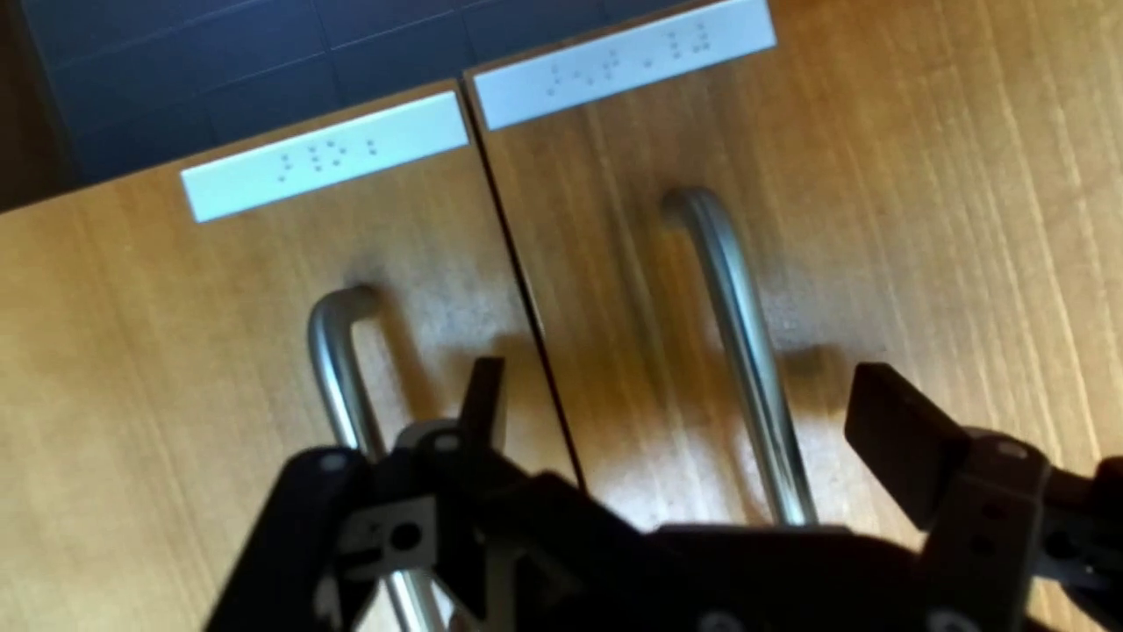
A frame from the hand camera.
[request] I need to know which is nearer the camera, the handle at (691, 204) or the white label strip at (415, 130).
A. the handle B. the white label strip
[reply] A
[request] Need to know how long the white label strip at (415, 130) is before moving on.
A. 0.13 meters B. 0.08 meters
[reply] B
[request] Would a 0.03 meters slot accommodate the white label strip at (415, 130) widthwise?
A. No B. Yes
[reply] B
